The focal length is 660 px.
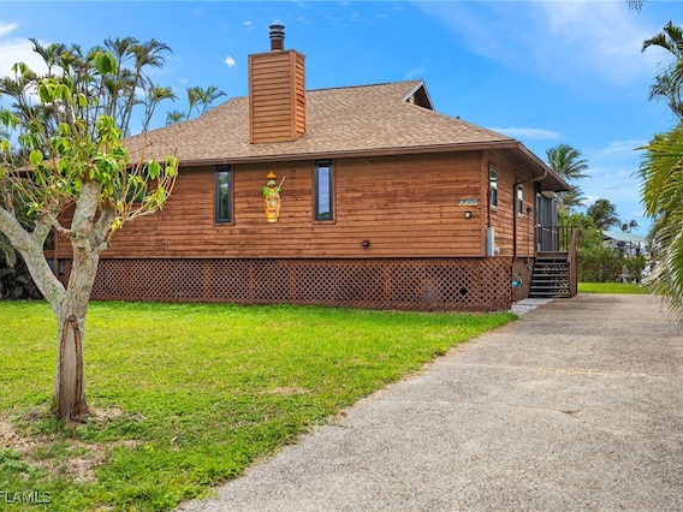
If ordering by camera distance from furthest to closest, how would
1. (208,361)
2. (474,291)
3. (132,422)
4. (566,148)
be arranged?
(566,148) → (474,291) → (208,361) → (132,422)

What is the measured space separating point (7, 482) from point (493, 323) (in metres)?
8.89

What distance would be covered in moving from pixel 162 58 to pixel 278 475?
2659 cm

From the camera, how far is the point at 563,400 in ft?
19.2

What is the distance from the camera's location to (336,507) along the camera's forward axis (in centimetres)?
347

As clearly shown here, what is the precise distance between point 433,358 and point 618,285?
20.0 m

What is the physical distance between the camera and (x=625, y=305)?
52.3 ft

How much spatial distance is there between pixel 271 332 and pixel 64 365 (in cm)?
546

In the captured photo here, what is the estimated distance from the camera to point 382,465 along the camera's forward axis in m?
4.11

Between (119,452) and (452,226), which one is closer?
(119,452)

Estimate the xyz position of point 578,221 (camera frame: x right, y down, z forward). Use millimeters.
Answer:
(12301, -1776, 33937)

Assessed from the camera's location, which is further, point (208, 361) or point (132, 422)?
point (208, 361)

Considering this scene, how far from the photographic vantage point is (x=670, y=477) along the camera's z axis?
3908 mm

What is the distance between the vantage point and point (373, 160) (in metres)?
14.5

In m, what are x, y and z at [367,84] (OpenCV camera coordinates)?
(0.75, -4.99, 19.21)

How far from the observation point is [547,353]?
8.48 m

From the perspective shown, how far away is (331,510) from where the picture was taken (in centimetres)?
344

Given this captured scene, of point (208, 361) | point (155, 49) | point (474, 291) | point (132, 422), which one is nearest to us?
point (132, 422)

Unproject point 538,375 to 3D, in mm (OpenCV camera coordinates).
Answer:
(2105, 1281, 7021)

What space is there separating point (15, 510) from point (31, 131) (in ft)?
8.94

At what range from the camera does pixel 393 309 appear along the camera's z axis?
14458mm

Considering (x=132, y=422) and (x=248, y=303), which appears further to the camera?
(x=248, y=303)

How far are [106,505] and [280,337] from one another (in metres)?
6.29
